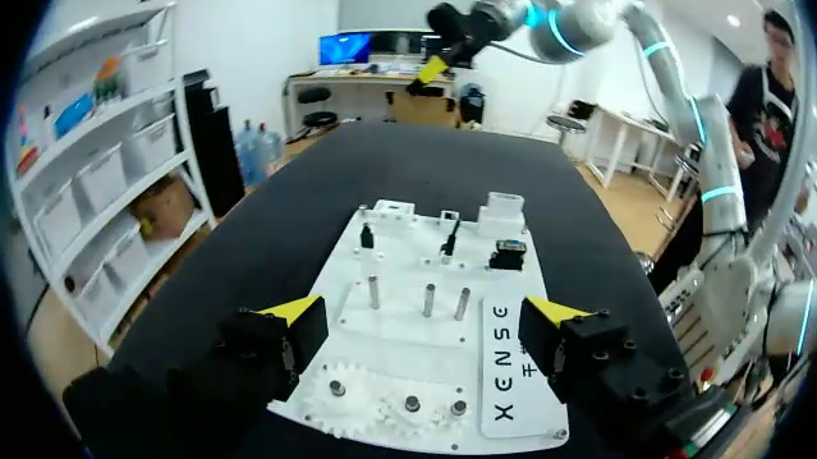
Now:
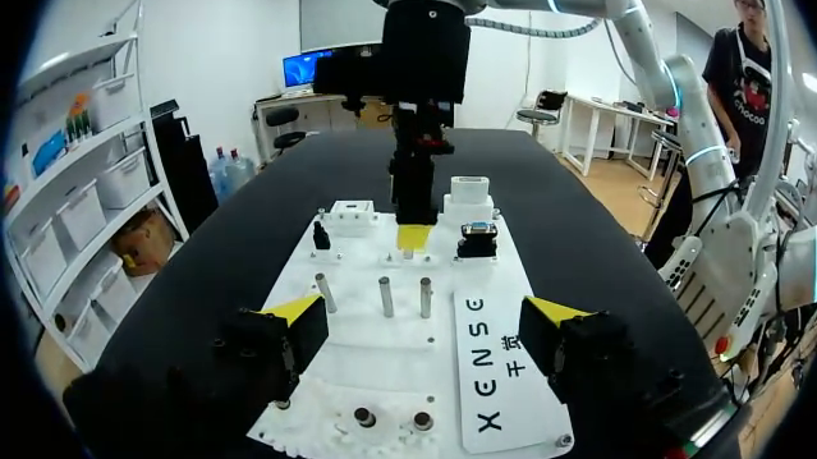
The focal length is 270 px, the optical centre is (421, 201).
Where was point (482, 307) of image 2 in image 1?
[506, 315]
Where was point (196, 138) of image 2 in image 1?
[224, 110]
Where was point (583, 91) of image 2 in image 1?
[614, 104]
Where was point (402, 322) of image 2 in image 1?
[438, 323]
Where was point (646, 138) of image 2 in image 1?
[669, 159]
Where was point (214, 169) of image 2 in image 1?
[240, 141]
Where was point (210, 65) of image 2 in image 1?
[244, 38]
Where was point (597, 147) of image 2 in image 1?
[621, 161]
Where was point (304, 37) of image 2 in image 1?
[343, 18]
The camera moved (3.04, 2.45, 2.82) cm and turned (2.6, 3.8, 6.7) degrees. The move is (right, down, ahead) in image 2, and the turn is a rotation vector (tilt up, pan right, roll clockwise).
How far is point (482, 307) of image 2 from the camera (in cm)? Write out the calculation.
In image 1: (506, 315)
Lens distortion: too large to triangulate
Depth by eye ≈ 21.7 cm
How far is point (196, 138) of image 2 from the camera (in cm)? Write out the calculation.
In image 1: (224, 110)
Lens distortion: too large to triangulate
Depth by eye ≈ 121.4 cm
